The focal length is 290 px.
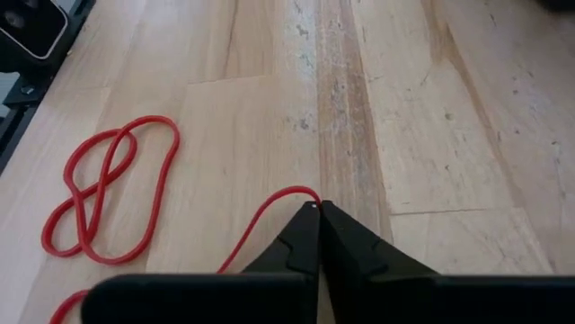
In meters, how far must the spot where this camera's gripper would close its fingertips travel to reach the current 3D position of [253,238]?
0.03

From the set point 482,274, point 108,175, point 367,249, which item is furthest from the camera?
point 108,175

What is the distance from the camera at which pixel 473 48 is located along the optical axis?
149 mm

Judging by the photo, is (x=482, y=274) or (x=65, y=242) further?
(x=65, y=242)

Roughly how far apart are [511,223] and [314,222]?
0.08 meters

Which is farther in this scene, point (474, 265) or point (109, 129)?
point (109, 129)

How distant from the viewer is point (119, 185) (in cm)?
14.3

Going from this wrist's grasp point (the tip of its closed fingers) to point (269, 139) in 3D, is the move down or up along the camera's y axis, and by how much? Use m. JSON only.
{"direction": "up", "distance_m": 0.030}

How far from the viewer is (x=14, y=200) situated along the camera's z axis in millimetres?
148

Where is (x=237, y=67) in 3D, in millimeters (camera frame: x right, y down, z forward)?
(-30, -56, 169)

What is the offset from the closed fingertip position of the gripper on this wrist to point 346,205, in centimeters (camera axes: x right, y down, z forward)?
(1.3, -0.1, 1.0)

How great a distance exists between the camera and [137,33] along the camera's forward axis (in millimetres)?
203

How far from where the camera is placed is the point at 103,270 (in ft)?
0.40

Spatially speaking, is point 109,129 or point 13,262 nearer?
point 13,262

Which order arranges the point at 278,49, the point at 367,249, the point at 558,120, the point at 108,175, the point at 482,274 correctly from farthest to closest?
the point at 278,49 → the point at 108,175 → the point at 558,120 → the point at 482,274 → the point at 367,249

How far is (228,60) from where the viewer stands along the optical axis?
174 mm

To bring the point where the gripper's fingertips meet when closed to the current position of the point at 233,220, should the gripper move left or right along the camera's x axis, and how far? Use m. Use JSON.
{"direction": "left", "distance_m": 0.034}

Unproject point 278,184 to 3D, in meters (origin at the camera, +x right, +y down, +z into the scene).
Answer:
(-0.004, 0.009, 0.129)

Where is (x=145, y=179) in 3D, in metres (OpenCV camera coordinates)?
(-0.070, 0.008, 0.142)

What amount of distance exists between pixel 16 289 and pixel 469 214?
0.19m

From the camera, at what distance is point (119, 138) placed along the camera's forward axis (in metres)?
0.15

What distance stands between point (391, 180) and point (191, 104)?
0.11 m

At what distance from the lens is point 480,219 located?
0.11 m

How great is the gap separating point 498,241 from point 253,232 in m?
0.09

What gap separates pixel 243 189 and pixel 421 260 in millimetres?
76

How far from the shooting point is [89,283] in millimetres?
121

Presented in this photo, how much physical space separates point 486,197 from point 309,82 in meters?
0.10
